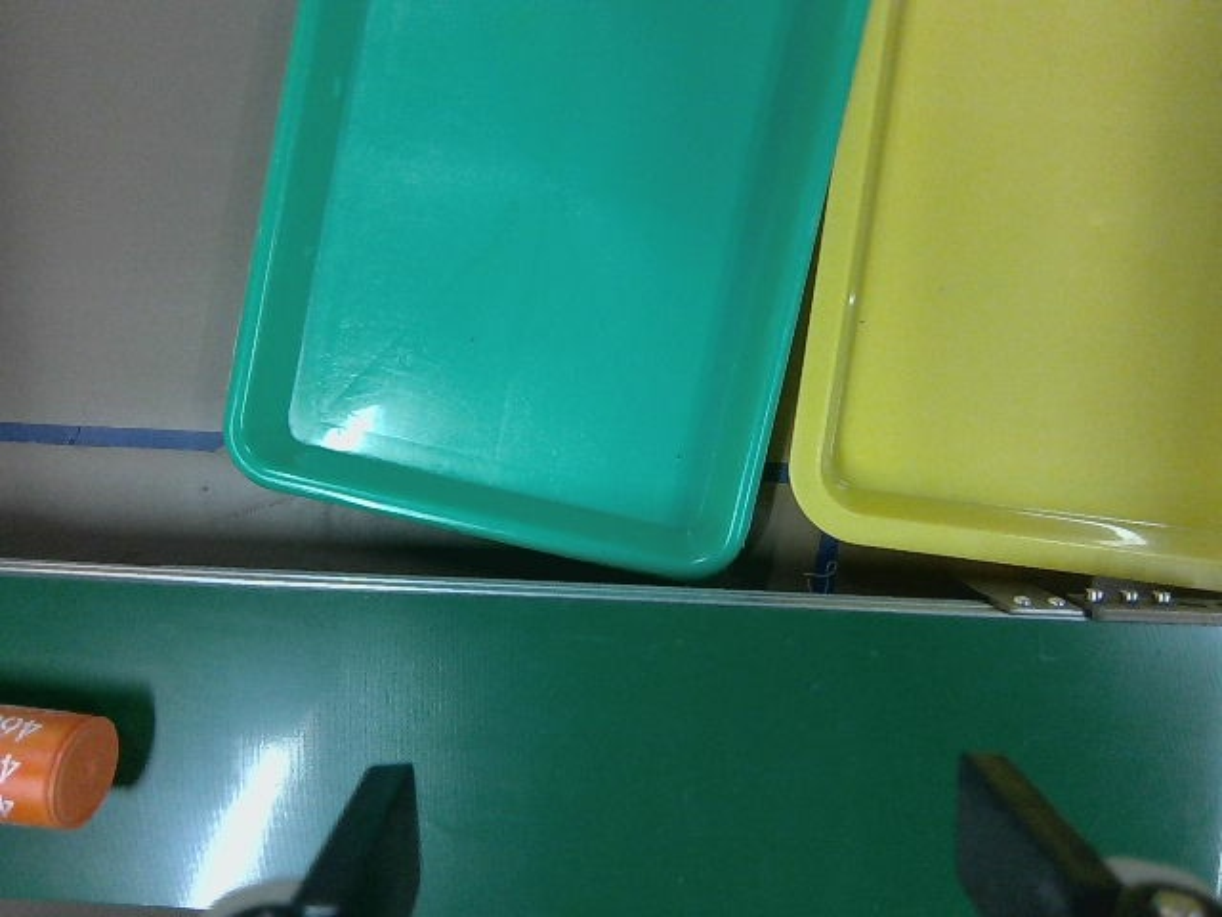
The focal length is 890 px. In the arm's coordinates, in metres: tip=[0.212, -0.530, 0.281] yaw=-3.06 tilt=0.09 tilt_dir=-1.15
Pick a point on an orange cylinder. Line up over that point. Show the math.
Orange cylinder: pixel (58, 755)
Going straight down, the gripper lands at: (660, 569)
Offset right in the image ≈ -0.236 m
Offset up in the image ≈ -0.057 m
Image right, in the arm's axes = (cos(yaw), sin(yaw)) = (cos(-3.06), sin(-3.06)) = (-0.997, -0.082)
Image up, in the arm's axes = (-sin(yaw), cos(yaw)) = (0.082, -0.997)
Move = offset right * image right + offset up * image up = -0.236 * (-0.997, -0.082) + (-0.057) * (0.082, -0.997) = (0.231, 0.076) m
New position = tip + move = (0.212, -0.530) + (0.231, 0.076) = (0.443, -0.454) m
Distance to move = sqrt(0.231^2 + 0.076^2) = 0.243 m
Lined up already (within 0.02 m)? 0.243 >= 0.02, so no
